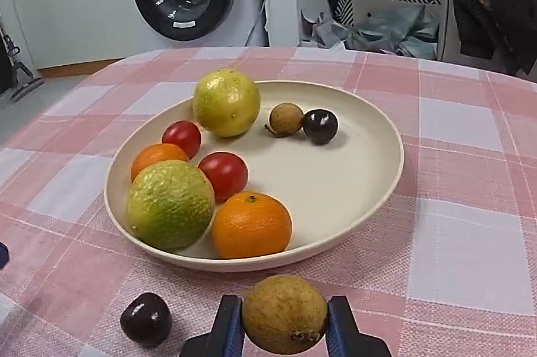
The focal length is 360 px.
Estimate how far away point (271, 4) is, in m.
1.19
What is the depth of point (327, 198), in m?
0.22
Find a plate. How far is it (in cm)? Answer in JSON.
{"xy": [333, 188], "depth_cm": 22.8}
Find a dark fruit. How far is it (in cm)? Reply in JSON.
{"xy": [145, 319], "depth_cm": 15.4}
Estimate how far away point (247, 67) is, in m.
0.40
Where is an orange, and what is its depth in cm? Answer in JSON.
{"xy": [251, 225], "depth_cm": 17.0}
